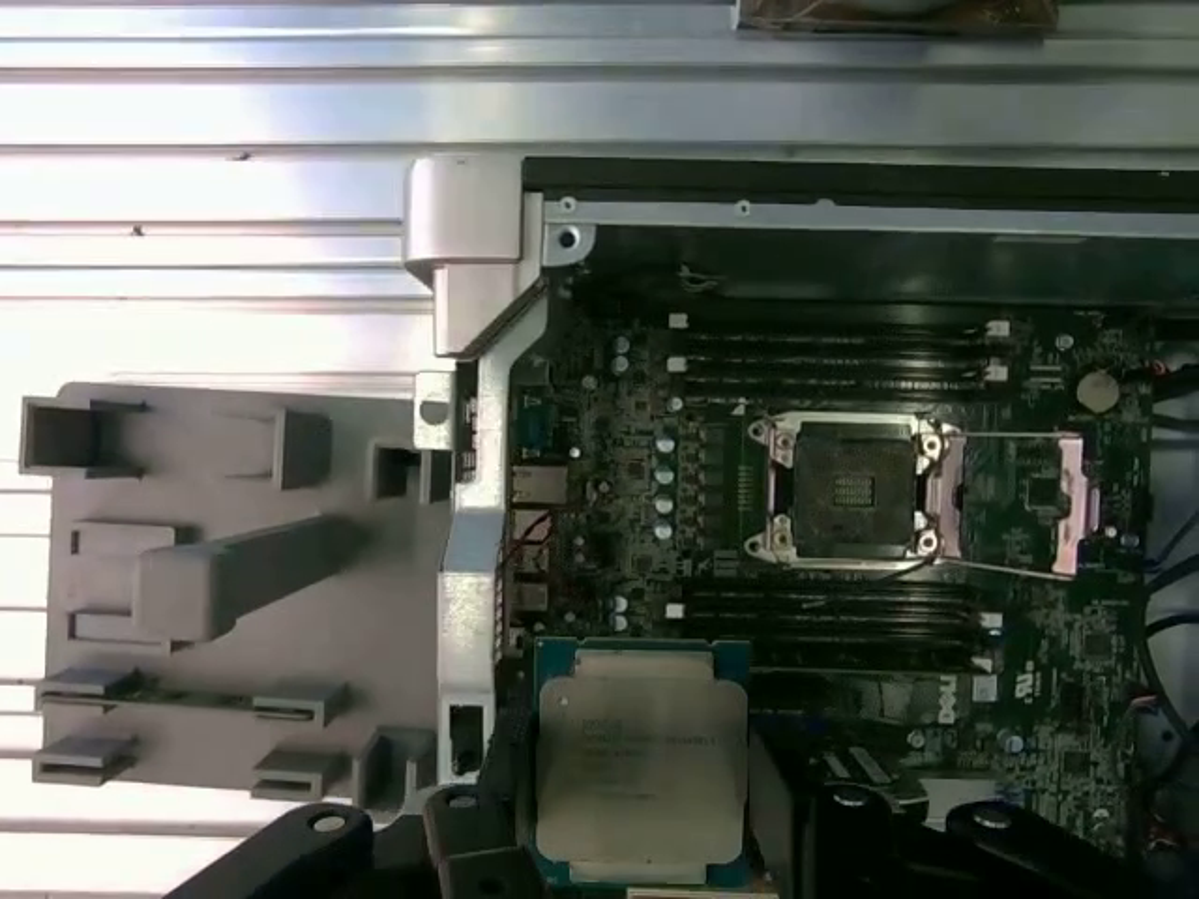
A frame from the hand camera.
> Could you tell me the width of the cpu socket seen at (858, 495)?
8.8 centimeters wide.
